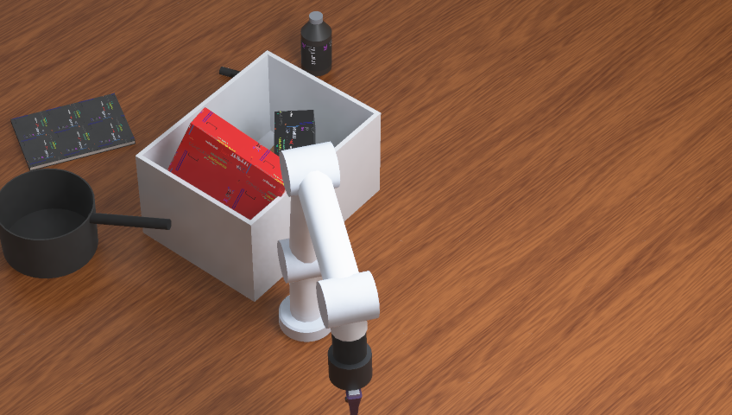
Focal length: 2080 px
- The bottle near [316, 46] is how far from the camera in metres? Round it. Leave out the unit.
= 4.5
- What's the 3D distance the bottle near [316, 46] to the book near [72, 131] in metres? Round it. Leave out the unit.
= 0.6
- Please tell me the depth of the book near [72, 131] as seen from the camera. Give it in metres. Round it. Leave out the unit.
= 4.4
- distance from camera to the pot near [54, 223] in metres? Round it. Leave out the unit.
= 4.3
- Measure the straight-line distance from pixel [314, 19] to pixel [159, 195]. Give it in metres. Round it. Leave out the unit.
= 0.6
